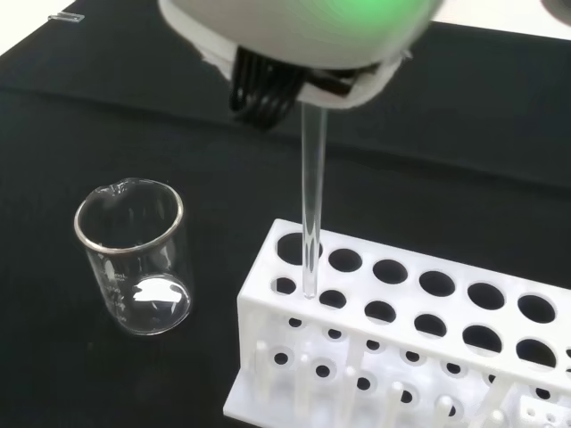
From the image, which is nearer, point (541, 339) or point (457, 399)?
point (541, 339)

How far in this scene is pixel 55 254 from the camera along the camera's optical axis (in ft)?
1.519

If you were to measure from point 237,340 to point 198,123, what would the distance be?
28.2 centimetres

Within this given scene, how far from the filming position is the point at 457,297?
33.8cm

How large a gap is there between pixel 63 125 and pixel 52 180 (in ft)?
0.303

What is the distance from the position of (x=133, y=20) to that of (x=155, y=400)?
0.587m

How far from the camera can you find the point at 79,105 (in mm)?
622

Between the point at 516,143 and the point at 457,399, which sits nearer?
the point at 457,399

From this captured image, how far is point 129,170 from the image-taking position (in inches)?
21.38

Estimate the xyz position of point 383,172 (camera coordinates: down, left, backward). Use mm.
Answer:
(-43, -96, -548)

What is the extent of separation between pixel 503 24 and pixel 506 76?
0.485ft

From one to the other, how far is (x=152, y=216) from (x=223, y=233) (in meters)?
0.104

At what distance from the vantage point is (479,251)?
0.474 m

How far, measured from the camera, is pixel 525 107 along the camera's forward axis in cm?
63.5

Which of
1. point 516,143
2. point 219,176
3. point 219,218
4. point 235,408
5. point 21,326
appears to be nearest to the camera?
point 235,408

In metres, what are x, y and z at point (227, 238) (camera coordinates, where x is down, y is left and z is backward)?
(0.021, 0.054, -0.480)

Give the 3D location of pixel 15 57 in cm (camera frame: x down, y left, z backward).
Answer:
(-20.0, 34.5, -69.7)

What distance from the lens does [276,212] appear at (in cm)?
50.5

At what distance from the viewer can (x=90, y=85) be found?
2.143 feet

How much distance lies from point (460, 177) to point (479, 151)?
2.06 inches

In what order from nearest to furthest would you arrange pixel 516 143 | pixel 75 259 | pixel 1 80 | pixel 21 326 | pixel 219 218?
1. pixel 21 326
2. pixel 75 259
3. pixel 219 218
4. pixel 516 143
5. pixel 1 80

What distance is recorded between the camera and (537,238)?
1.596 feet

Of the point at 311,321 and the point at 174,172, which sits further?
the point at 174,172
